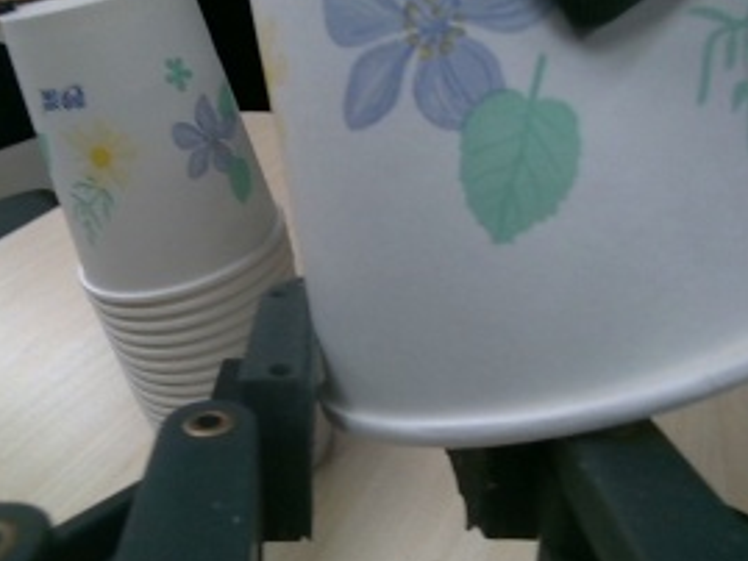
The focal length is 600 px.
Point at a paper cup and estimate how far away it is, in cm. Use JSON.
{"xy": [585, 240], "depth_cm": 6.6}
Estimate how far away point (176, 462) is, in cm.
6.6
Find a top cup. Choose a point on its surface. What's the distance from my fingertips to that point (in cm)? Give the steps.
Where the fingertips would meet: pixel (371, 323), depth: about 11.2 cm
Top cup: pixel (126, 90), depth: about 15.4 cm
Ahead = object depth - fingertip depth = 15.4 - 11.2 = 4.2 cm
Right of the fingertips: about -5.9 cm
Down from the fingertips: about -5.8 cm
Straight-line distance = sqrt(ahead^2 + right^2 + down^2) = sqrt(4.2^2 + (-5.9)^2 + (-5.8)^2) = 9.3 cm
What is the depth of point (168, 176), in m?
0.165
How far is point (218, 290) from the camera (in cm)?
18.2
